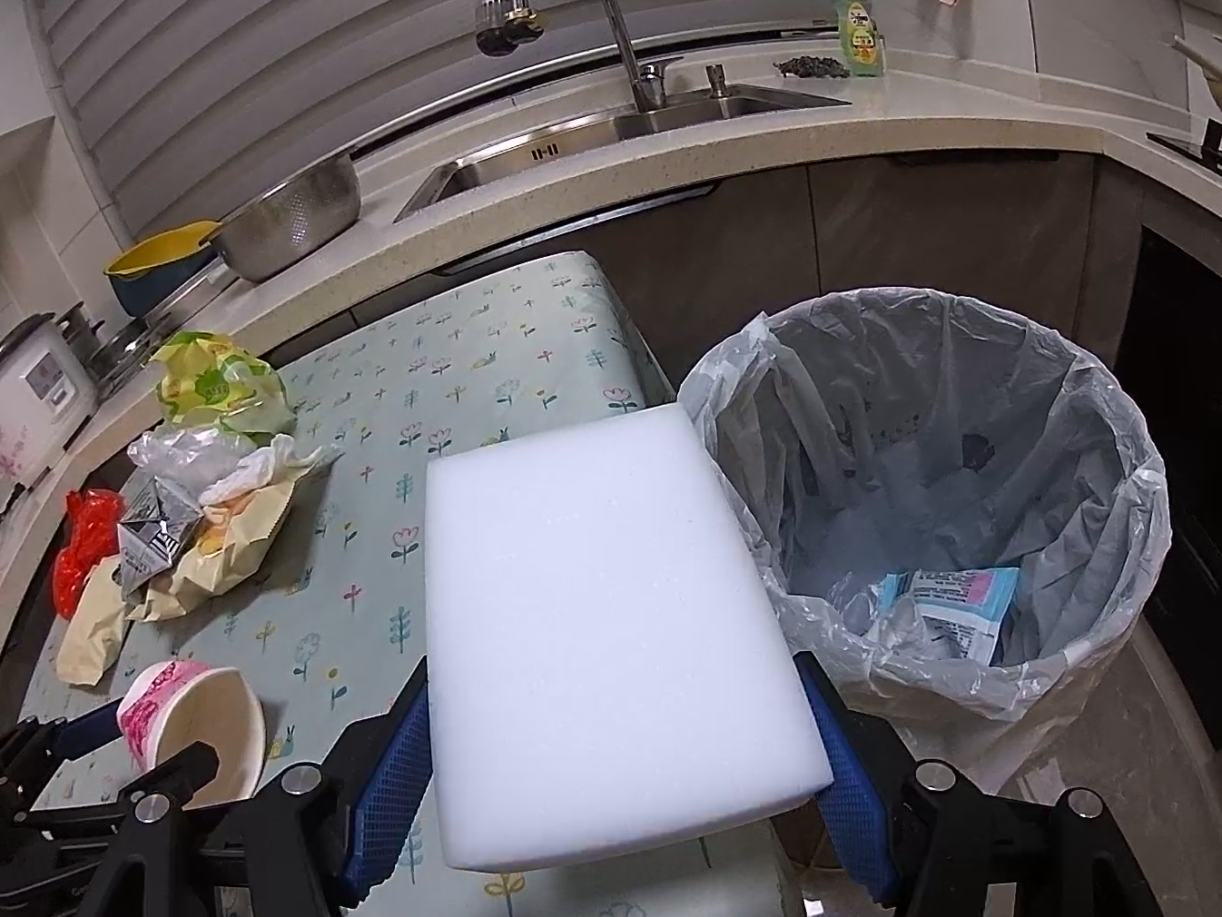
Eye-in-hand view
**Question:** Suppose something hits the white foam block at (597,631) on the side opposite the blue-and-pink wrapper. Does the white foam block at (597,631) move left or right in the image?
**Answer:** Right.

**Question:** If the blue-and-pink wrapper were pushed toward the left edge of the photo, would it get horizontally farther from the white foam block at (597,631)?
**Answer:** No.

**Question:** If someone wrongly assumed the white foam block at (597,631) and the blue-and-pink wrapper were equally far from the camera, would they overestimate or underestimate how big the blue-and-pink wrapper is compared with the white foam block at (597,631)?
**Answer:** Underestimate.

